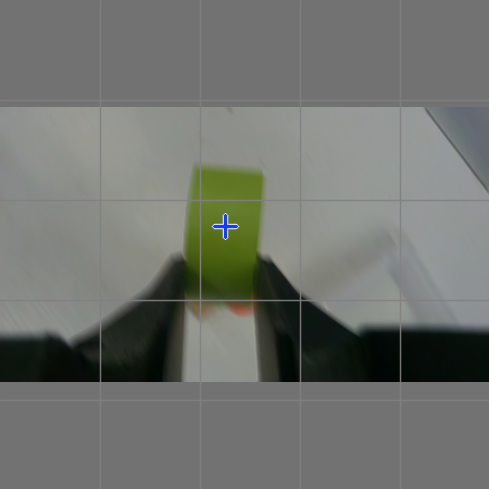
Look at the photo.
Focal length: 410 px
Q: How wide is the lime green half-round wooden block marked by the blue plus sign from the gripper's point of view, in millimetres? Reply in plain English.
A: It's about 25 mm across.
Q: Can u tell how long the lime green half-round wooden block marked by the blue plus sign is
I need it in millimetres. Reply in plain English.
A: I make the lime green half-round wooden block marked by the blue plus sign about 51 mm.
